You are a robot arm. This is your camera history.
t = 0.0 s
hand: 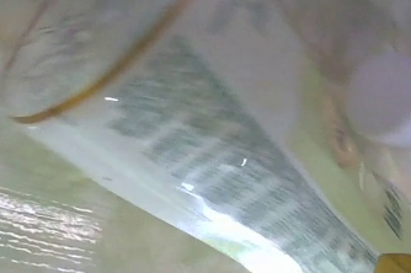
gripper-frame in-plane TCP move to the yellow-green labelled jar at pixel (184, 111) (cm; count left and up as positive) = [-0.1, +2.4]
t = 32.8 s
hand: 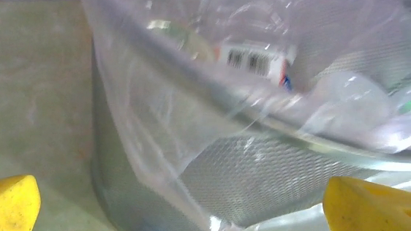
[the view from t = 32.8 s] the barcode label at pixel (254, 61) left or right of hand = right
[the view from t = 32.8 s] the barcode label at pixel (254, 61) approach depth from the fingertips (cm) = 11.2
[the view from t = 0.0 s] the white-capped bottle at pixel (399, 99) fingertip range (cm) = 10.7
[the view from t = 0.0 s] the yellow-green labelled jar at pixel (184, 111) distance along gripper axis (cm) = 1.2
